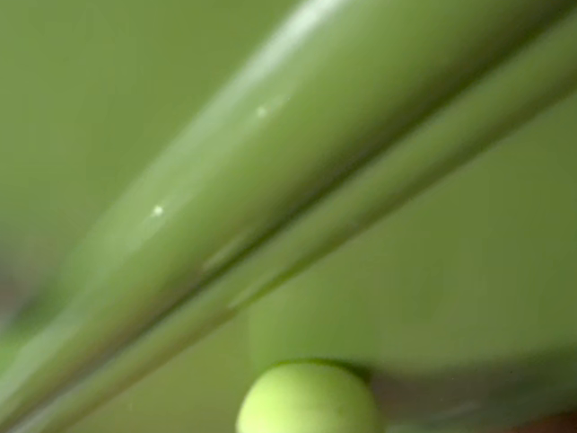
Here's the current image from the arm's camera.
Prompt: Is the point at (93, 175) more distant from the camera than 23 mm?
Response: Yes.

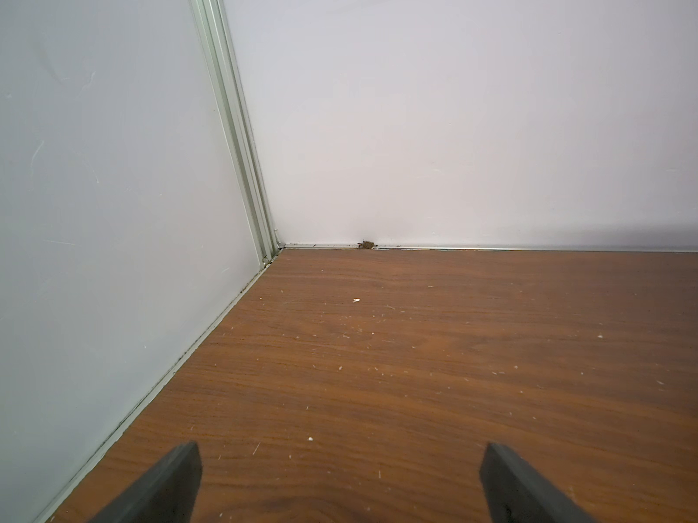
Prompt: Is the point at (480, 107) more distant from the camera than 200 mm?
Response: Yes.

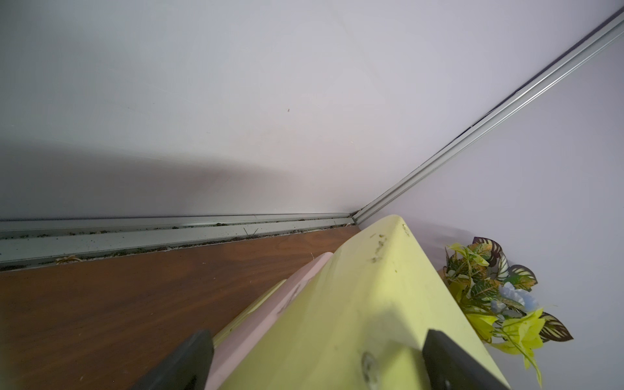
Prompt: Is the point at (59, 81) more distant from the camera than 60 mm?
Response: Yes.

